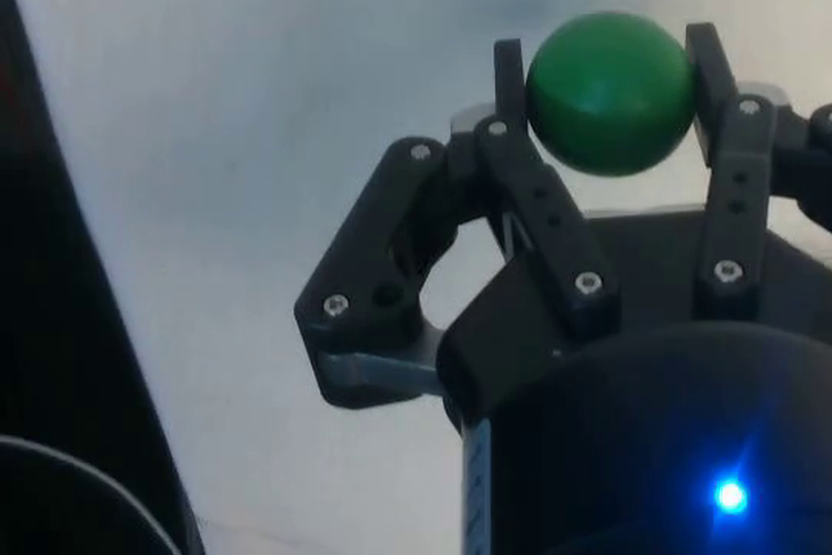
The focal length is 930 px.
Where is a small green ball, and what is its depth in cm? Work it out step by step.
Pixel: (609, 89)
Edges: (611, 13), (611, 176)
Size in pixels = 176 - 13 = 163 px
True size ≈ 3.5 cm
Depth = focal length * true size / size in pixels = 930 * 3.5 / 163 = 20.0 cm
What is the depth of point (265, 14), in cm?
31.3
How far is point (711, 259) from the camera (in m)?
0.135
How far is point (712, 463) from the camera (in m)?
0.103
